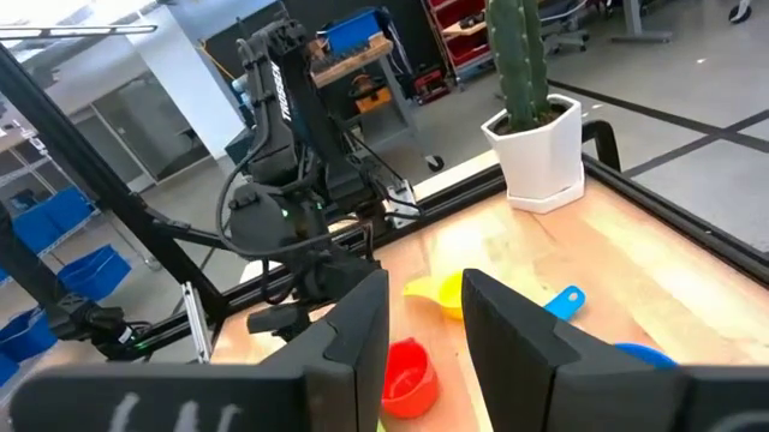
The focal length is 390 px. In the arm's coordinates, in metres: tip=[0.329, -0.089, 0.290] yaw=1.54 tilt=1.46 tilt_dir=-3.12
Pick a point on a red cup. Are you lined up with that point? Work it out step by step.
Red cup: at (410, 391)
Going straight down, the gripper lands: below the image
Gap right in the image ≈ -0.116 m
Gap up in the image ≈ 0.211 m
Image right, in the arm's axes = (cos(yaw), sin(yaw)) = (cos(1.54), sin(1.54)) = (0.031, 1.000)
Image up, in the arm's axes = (-sin(yaw), cos(yaw)) = (-1.000, 0.031)
Move = gap right × image right + gap up × image up = -0.116 × (0.031, 1.000) + 0.211 × (-1.000, 0.031) = (-0.215, -0.109) m
Goal = tip + move = (0.329, -0.089) + (-0.215, -0.109) = (0.114, -0.198) m
Distance to move = √((-0.215)² + (-0.109)²) = 0.241 m
Lined up (within 0.02 m)? 0.241 ≥ 0.02, so no
